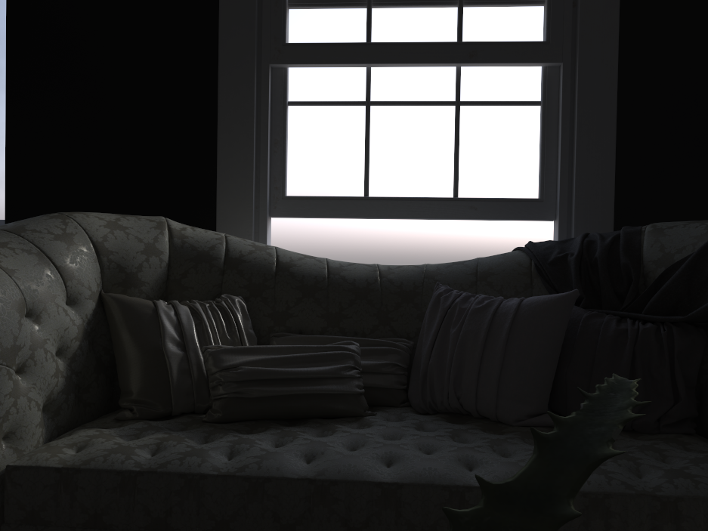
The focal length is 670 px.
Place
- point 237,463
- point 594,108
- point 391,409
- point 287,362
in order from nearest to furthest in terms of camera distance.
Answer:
point 237,463 → point 287,362 → point 391,409 → point 594,108

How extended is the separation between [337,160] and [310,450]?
69.9 inches

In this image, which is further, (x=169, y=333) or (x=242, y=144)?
(x=242, y=144)

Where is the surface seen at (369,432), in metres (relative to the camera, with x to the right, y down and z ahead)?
(0.04, 0.50, 1.98)

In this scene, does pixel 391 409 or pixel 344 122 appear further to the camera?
pixel 344 122

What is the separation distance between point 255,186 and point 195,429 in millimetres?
1499

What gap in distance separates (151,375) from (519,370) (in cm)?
118

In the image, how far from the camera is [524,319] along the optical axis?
2190 millimetres

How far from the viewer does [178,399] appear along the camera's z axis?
2132 mm

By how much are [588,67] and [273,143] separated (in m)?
1.49

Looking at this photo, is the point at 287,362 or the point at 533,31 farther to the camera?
the point at 533,31

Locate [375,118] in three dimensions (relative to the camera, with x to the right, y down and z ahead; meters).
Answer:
(0.11, -0.71, 3.25)

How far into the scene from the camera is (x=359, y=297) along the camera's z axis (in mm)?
2601

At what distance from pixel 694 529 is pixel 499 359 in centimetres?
74

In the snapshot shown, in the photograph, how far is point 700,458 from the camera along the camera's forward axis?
1763mm

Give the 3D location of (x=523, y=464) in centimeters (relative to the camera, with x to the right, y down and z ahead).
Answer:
(43, 51, 169)

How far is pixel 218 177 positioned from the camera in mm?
3188

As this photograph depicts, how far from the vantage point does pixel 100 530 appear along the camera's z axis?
66.3 inches

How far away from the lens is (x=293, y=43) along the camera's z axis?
320 centimetres

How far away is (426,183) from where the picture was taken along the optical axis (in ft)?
10.6

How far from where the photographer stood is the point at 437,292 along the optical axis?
96.9 inches

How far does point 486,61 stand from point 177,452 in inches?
89.3

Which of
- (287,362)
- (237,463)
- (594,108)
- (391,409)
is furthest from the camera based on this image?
(594,108)
